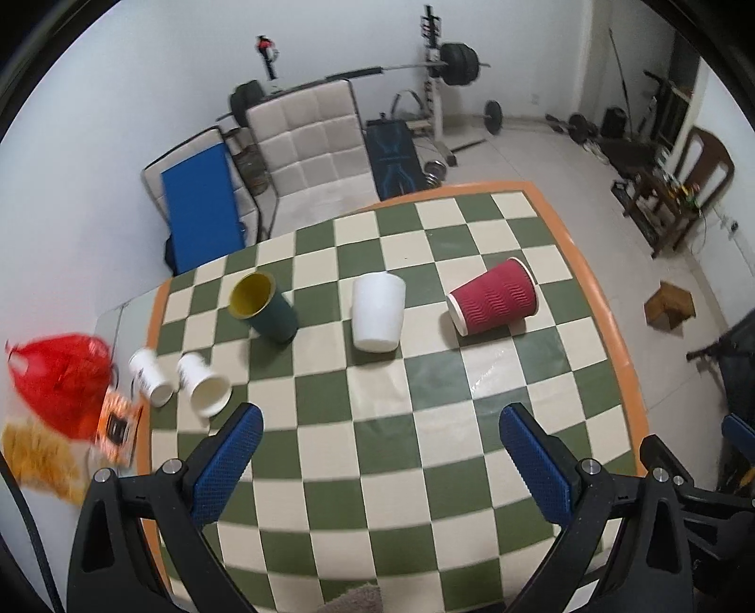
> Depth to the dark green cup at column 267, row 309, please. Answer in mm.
351 mm
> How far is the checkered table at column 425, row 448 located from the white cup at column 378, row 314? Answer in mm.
183 mm
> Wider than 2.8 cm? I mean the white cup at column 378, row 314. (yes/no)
Yes
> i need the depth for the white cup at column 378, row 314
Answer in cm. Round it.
36 cm
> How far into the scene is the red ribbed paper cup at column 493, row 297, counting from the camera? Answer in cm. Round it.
34 cm
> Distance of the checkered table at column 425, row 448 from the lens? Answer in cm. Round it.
34 cm
